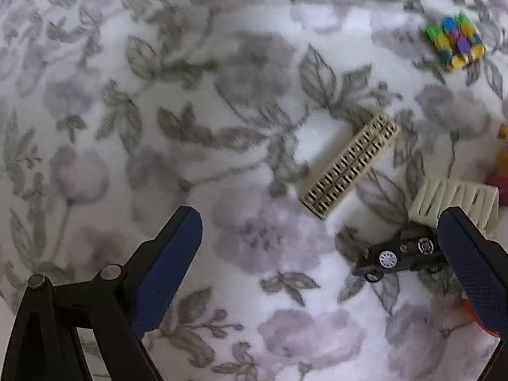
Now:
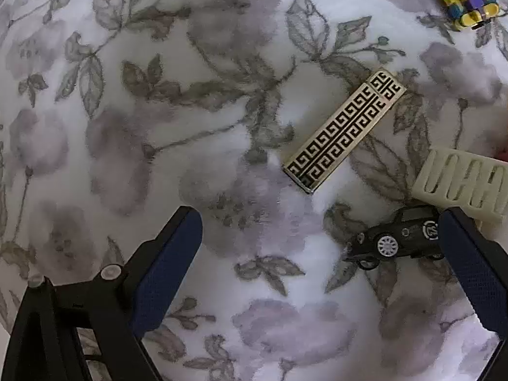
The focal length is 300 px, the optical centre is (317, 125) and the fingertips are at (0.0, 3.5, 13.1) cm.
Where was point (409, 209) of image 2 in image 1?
[406, 229]
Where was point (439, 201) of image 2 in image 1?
[431, 222]
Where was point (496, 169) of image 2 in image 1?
[479, 192]
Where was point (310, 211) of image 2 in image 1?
[324, 234]
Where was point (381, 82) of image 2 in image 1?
[380, 124]
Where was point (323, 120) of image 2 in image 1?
[333, 157]
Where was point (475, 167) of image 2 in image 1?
[460, 192]
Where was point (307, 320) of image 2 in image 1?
[322, 327]
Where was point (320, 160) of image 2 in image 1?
[331, 191]
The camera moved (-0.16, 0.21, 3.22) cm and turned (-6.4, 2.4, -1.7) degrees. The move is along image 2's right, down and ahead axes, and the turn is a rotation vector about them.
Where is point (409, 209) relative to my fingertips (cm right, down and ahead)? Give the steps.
Same point in image 1: (406, 229)
Lens distortion: too large to triangulate
Depth by eye: about 13.9 cm
Right of the camera: about 4.5 cm
Down from the camera: about 4.1 cm
From the fingertips = (right, down, depth) - fingertips = (4.5, 4.1, 13.9) - (0.0, 3.5, 13.1) = (4.5, 0.6, 0.8) cm
Between the fingers? maybe
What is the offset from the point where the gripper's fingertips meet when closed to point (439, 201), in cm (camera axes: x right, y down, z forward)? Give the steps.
Same point in image 1: (431, 222)
Lens distortion: significant, but it mostly cancels in the depth
Corrected for the turn = (431, 222) rotated by (6.4, -2.4, 1.7) degrees = (411, 188)
Shift in x = 411 - 439 = -28 px
Pixels from centre = 411 - 317 = 94 px
Depth = (focal length * move right - pixels from centre * move ahead) / shift = (300 * (-0.16) - 94 * 3.22) / (-28) = (-48 - 302.68) / (-28) = -350.68 / (-28) = 12.5 cm
Right of the camera: about 5.5 cm
Down from the camera: about 3.4 cm
From the fingertips = (right, down, depth) - fingertips = (5.5, 3.4, 12.5) - (0.0, 3.5, 13.1) = (5.5, -0.1, -0.6) cm
Between the fingers? no
